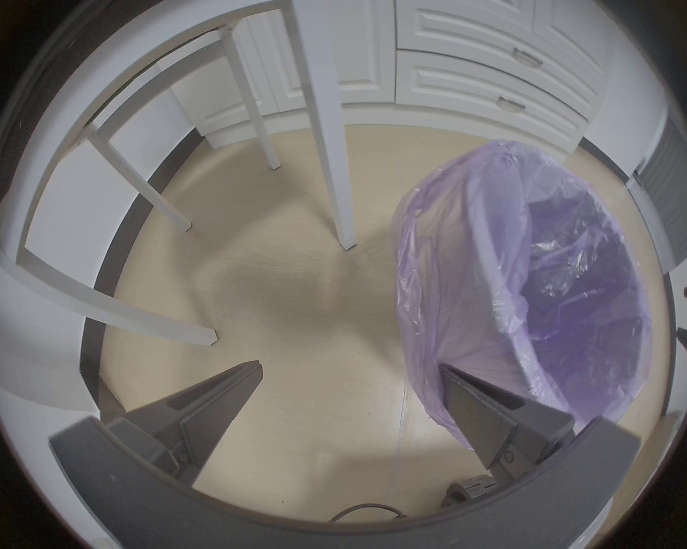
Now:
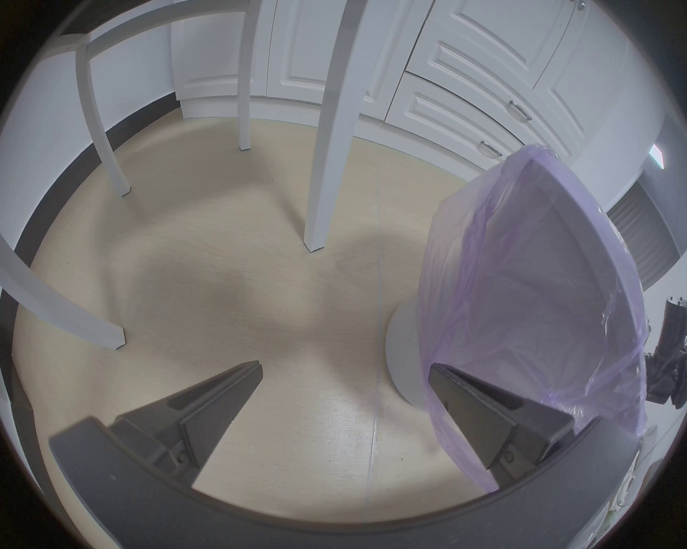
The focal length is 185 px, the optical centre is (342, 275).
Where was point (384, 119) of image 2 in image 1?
[394, 101]
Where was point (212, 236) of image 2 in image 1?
[268, 251]
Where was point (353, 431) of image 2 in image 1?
[388, 390]
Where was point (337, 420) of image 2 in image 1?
[375, 380]
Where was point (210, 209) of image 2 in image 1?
[262, 229]
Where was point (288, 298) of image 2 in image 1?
[333, 290]
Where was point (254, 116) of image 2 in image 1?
[276, 131]
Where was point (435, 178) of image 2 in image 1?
[460, 147]
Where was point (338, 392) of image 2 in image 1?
[375, 359]
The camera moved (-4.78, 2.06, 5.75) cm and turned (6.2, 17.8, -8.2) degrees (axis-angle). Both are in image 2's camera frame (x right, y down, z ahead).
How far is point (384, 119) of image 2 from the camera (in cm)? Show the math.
Same point in image 1: (394, 101)
Lens distortion: too large to triangulate
Depth ≈ 49.2 cm
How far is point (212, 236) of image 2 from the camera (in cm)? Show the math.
Same point in image 1: (268, 251)
Lens distortion: too large to triangulate
Depth ≈ 25.8 cm
